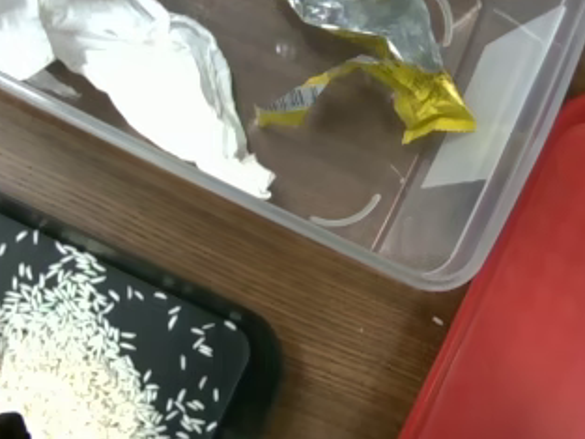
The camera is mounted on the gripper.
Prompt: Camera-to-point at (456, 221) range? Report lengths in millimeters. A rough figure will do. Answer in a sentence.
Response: The z-distance from the camera to the point at (456, 221) is 234 millimetres.

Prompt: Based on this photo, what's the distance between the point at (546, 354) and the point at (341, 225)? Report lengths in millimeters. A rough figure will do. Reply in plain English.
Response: Straight-line distance, the point at (546, 354) to the point at (341, 225): 132 millimetres.

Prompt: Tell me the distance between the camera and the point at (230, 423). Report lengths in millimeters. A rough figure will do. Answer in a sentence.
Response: The range from the camera to the point at (230, 423) is 287 millimetres.

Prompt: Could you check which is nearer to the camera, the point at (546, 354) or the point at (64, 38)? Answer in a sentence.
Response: Weighing the point at (546, 354) against the point at (64, 38) for camera distance, the nearer is the point at (64, 38).

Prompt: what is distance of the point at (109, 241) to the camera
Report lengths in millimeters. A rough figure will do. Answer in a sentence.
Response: Relative to the camera, the point at (109, 241) sits at a depth of 289 millimetres.

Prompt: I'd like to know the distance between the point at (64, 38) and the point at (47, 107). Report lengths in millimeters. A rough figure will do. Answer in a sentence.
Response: Measured point to point, the point at (64, 38) and the point at (47, 107) are 32 millimetres apart.

